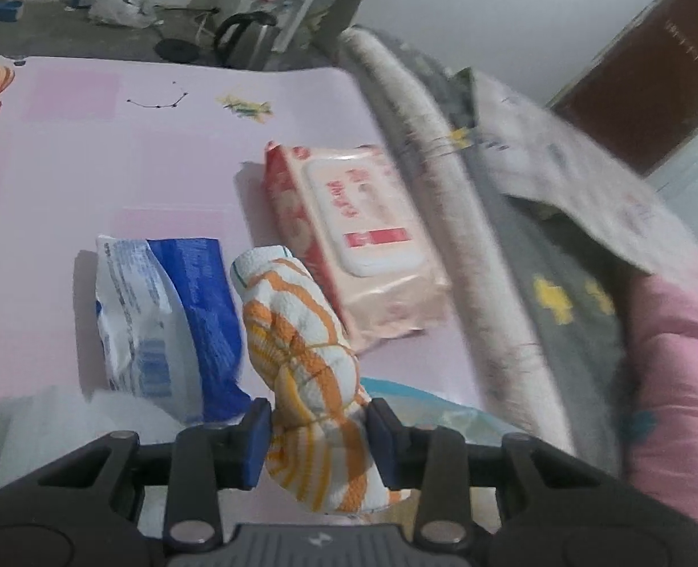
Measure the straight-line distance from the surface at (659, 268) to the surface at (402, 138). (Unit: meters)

around 0.522 meters

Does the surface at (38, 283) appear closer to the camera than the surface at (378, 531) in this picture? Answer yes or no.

no

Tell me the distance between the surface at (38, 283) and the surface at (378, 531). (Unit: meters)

around 0.278 meters

